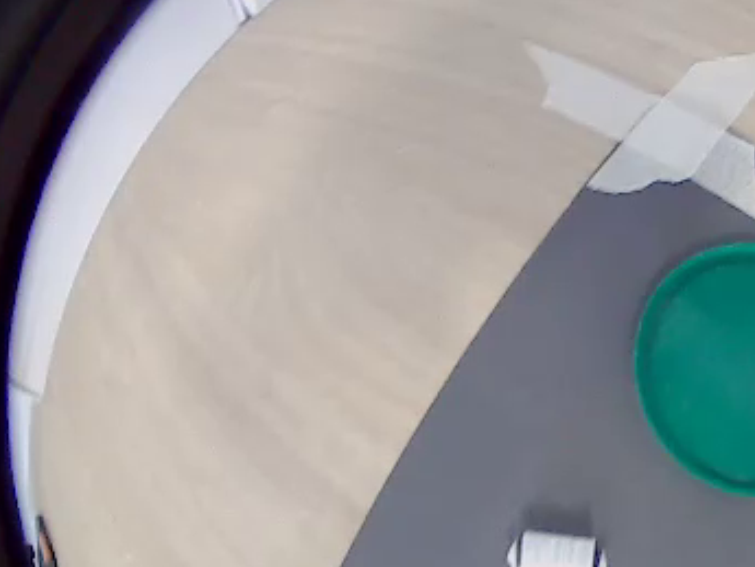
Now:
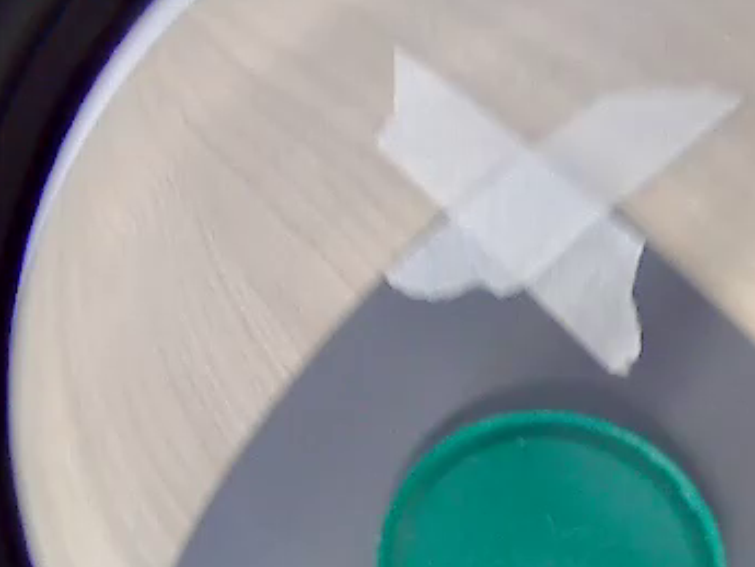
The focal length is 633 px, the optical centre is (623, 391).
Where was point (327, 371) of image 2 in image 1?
[556, 250]
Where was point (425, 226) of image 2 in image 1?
[607, 151]
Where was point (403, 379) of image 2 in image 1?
[622, 245]
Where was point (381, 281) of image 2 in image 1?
[583, 187]
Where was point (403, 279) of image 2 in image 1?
[600, 183]
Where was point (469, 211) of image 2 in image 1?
[634, 139]
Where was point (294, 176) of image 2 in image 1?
[475, 131]
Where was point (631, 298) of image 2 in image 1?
out of view
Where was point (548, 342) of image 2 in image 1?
[716, 208]
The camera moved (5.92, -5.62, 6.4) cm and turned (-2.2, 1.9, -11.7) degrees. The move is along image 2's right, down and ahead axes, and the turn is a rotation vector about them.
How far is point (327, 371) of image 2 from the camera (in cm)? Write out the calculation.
Same point in image 1: (556, 250)
Lens distortion: too large to triangulate
Depth: about 14.6 cm
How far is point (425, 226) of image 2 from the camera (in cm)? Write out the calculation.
Same point in image 1: (607, 151)
Lens distortion: too large to triangulate
Depth: about 15.5 cm
